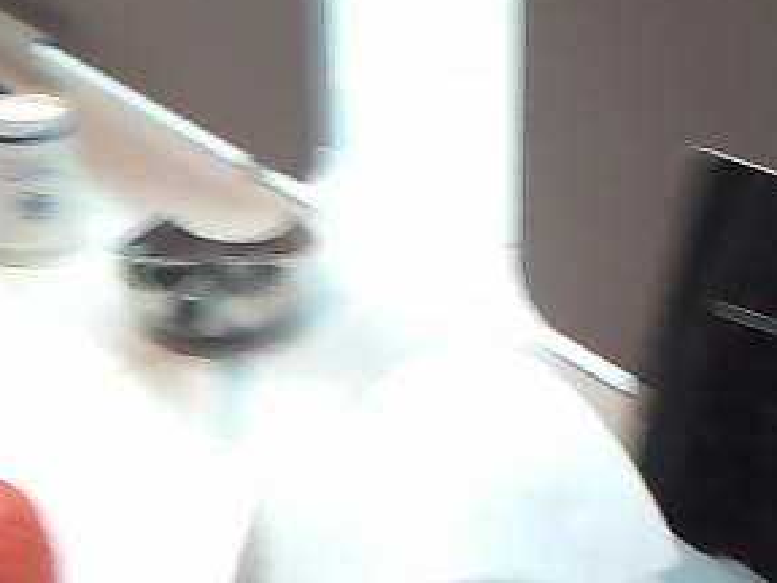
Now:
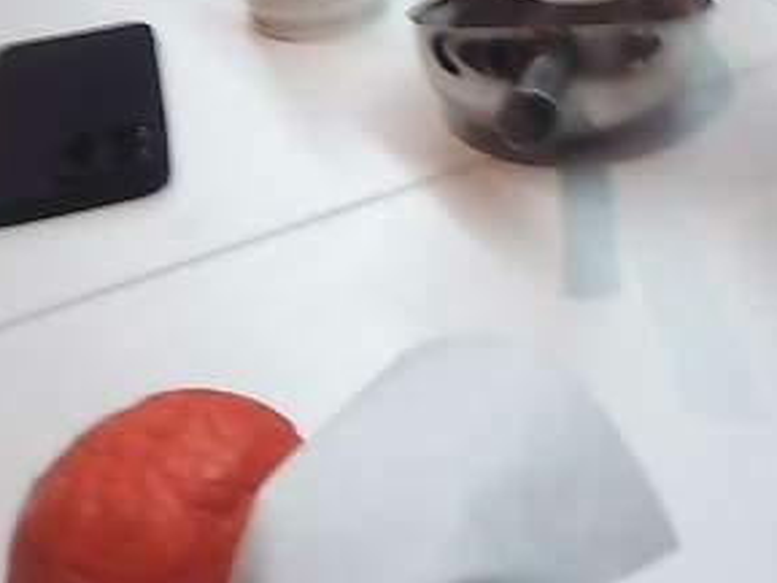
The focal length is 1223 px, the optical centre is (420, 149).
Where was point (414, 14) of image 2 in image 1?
[111, 248]
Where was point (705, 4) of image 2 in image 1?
[318, 244]
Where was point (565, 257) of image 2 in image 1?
[214, 413]
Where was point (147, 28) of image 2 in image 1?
out of view
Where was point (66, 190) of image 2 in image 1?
out of view
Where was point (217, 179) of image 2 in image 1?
out of view
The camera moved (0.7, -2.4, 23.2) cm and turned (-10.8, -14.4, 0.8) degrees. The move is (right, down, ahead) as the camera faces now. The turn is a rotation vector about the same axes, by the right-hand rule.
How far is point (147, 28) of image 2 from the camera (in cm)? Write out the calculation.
In image 1: out of view, so can't triangulate
Estimated depth ≈ 61.6 cm
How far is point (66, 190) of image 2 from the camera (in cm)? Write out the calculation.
In image 1: out of view, so can't triangulate
Estimated depth ≈ 48.6 cm
